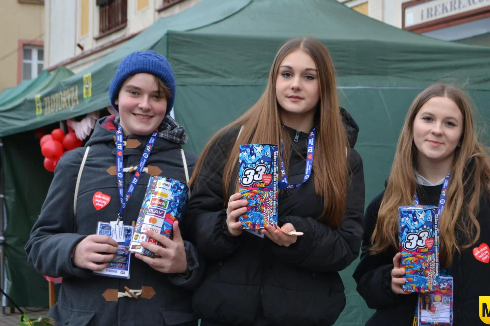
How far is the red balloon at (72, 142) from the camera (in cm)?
620.3
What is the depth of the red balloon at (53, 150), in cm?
630.1
